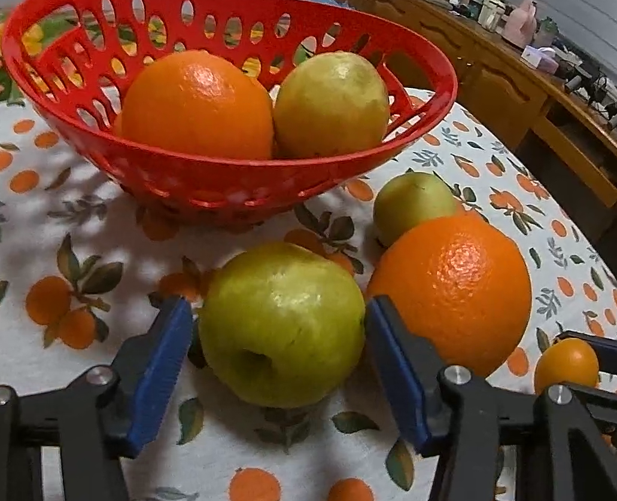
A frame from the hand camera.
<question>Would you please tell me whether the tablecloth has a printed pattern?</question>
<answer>Yes, the tablecloth has a printed pattern.</answer>
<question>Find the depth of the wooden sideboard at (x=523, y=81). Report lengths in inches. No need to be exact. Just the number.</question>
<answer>42</answer>
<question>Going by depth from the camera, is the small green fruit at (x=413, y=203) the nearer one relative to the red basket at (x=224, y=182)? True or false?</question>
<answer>false</answer>
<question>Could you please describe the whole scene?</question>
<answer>Several orange and yellow-green fruits sit on a table covered with a white cloth printed with oranges and leaves, and a red plastic basket holds more fruit. Black gripper fingers with blue pads reach in from the bottom of the view. Wooden cabinets with various items on top can be seen in the background.</answer>
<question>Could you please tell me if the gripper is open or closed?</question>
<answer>The gripper is open, with its fingers spread apart.</answer>
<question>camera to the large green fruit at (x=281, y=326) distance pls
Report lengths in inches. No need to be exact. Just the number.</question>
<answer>4</answer>
